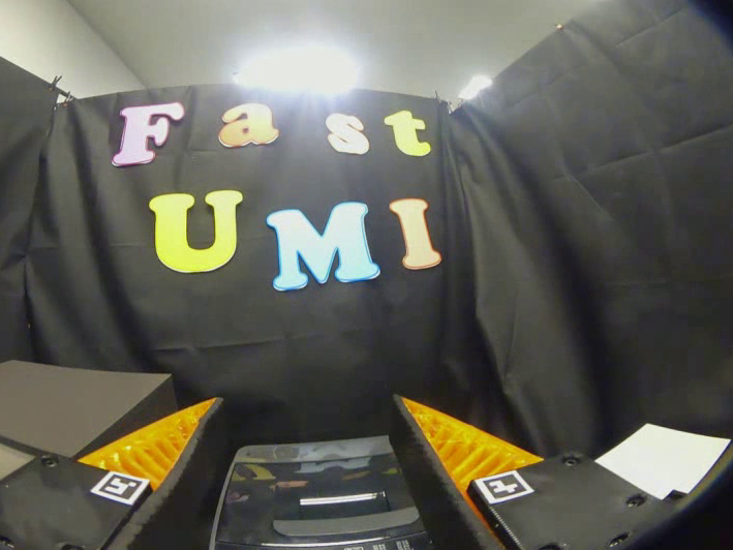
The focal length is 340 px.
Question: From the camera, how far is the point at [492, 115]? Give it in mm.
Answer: about 1189 mm

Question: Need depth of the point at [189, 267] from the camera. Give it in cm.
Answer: about 97.2 cm

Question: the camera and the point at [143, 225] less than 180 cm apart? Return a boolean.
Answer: true

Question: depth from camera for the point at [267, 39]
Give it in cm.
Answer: about 214.1 cm

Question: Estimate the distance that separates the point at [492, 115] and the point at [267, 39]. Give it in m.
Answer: about 2.267 m

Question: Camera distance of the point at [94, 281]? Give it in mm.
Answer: about 829 mm

